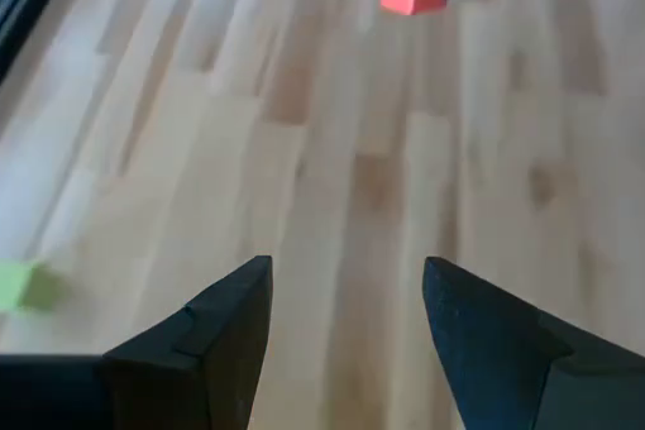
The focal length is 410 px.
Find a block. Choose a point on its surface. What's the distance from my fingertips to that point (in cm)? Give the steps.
Where the fingertips would meet: at (355, 277), depth ≈ 11.0 cm
Block: at (20, 286), depth ≈ 26.4 cm
Ahead = object depth - fingertip depth = 26.4 - 11.0 = 15.4 cm
Right of the fingertips ≈ -20.4 cm
Down from the fingertips ≈ 3.3 cm
Distance = √(ahead² + right² + down²) = √(15.4² + (-20.4)² + 3.3²) = 25.8 cm
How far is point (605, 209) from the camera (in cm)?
31.8
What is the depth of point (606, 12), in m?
0.403
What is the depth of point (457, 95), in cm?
36.1
